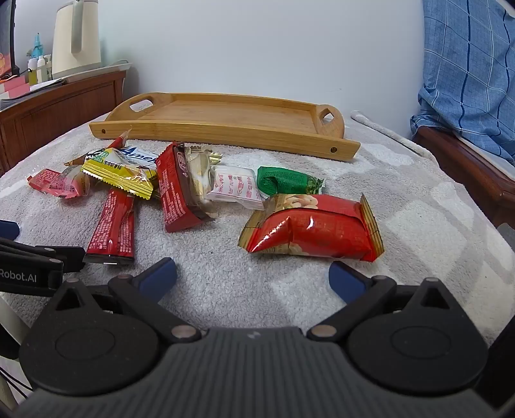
Now determine: the red nut pouch @ [319, 225] or the bamboo tray @ [228, 125], which is farther from the camera? Reply in plain English. Looks like the bamboo tray.
Out of the green packet @ [274, 180] and the red nut packet @ [111, 244], which one is the farther away? Reply in plain English. The green packet.
Ignore everything else; how wide is the red nut pouch @ [319, 225]? Reply in plain English. It measures about 41 mm.
How much distance lies between the bamboo tray @ [228, 125] and the green packet @ [274, 180], point to point? Reply in plain English. My estimate is 115 mm.
What distance is there between the white packet @ [233, 183] and the red nut packet @ [111, 244]? Reply in plain English. The distance is about 104 mm.
